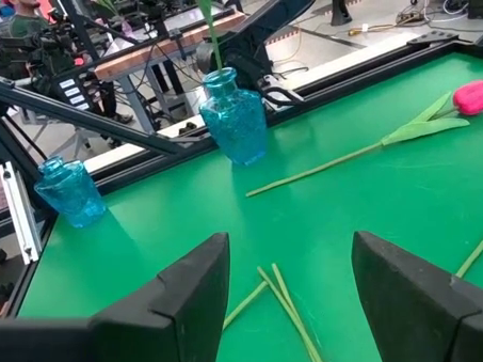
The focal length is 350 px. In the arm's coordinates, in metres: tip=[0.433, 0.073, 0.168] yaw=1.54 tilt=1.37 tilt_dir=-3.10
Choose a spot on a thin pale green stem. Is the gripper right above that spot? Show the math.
Thin pale green stem: pixel (473, 256)
Where the gripper would land: below the image
Offset right in the image ≈ 0.115 m
Offset up in the image ≈ 0.119 m
Image right, in the arm's axes = (cos(yaw), sin(yaw)) = (cos(1.54), sin(1.54)) = (0.031, 1.000)
Image up, in the arm's axes = (-sin(yaw), cos(yaw)) = (-1.000, 0.031)
Move = offset right × image right + offset up × image up = 0.115 × (0.031, 1.000) + 0.119 × (-1.000, 0.031) = (-0.115, 0.119) m
New position = tip + move = (0.433, 0.073) + (-0.115, 0.119) = (0.318, 0.192) m
Length of the move = √((-0.115)² + 0.119²) = 0.165 m
Lined up (within 0.02 m)? 0.165 ≥ 0.02, so no
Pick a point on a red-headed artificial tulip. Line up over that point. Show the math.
Red-headed artificial tulip: pixel (476, 95)
Where the gripper would land: below the image
Offset right in the image ≈ 0.220 m
Offset up in the image ≈ 0.324 m
Image right, in the arm's axes = (cos(yaw), sin(yaw)) = (cos(1.54), sin(1.54)) = (0.031, 1.000)
Image up, in the arm's axes = (-sin(yaw), cos(yaw)) = (-1.000, 0.031)
Move = offset right × image right + offset up × image up = 0.220 × (0.031, 1.000) + 0.324 × (-1.000, 0.031) = (-0.317, 0.230) m
New position = tip + move = (0.433, 0.073) + (-0.317, 0.230) = (0.116, 0.303) m
Length of the move = √((-0.317)² + 0.230²) = 0.392 m
Lined up already (within 0.02 m)? 0.392 ≥ 0.02, so no
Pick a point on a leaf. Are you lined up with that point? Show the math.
Leaf: pixel (414, 129)
Where the gripper would land: below the image
Offset right in the image ≈ 0.141 m
Offset up in the image ≈ 0.308 m
Image right, in the arm's axes = (cos(yaw), sin(yaw)) = (cos(1.54), sin(1.54)) = (0.031, 1.000)
Image up, in the arm's axes = (-sin(yaw), cos(yaw)) = (-1.000, 0.031)
Move = offset right × image right + offset up × image up = 0.141 × (0.031, 1.000) + 0.308 × (-1.000, 0.031) = (-0.304, 0.151) m
New position = tip + move = (0.433, 0.073) + (-0.304, 0.151) = (0.129, 0.224) m
Length of the move = √((-0.304)² + 0.151²) = 0.339 m
Lined up (within 0.02 m)? 0.339 ≥ 0.02, so no
